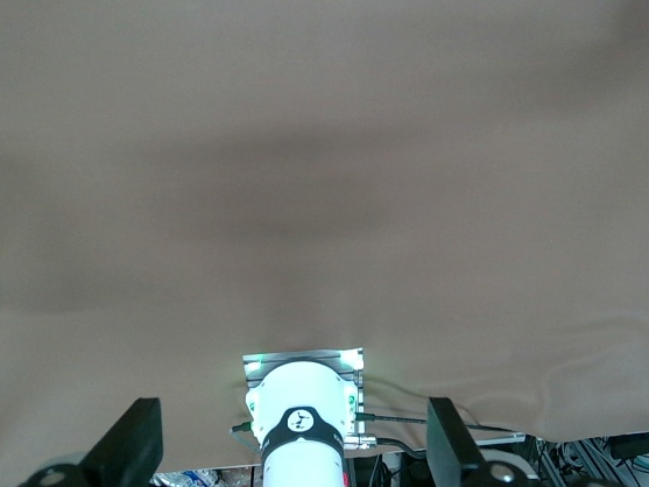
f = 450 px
<question>distance camera the point at (493, 322)
(in inches) Answer in JSON.</question>
<answer>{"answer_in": 28.9}</answer>
<question>How far is it from the point at (621, 118) over to the point at (566, 210), in inches? Answer in JSON.</question>
<answer>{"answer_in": 5.4}</answer>
<question>I need to know which is nearer the camera, the point at (182, 18) or the point at (296, 195). Answer in JSON.</question>
<answer>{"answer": "point at (182, 18)"}</answer>
<question>From where this photo was taken, how far away is the point at (471, 233), in inches? Answer in JSON.</question>
<answer>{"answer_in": 25.8}</answer>
<question>Roughly how far is the point at (505, 228) from the point at (493, 322) in the actual scene, in inches? Answer in JSON.</question>
<answer>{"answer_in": 6.7}</answer>
